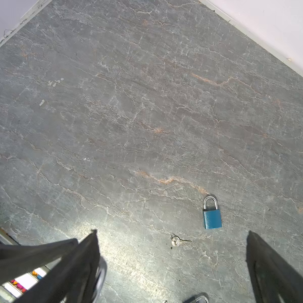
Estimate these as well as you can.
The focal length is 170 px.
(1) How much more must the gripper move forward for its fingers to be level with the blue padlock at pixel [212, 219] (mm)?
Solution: 199 mm
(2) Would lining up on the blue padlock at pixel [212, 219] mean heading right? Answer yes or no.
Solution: yes
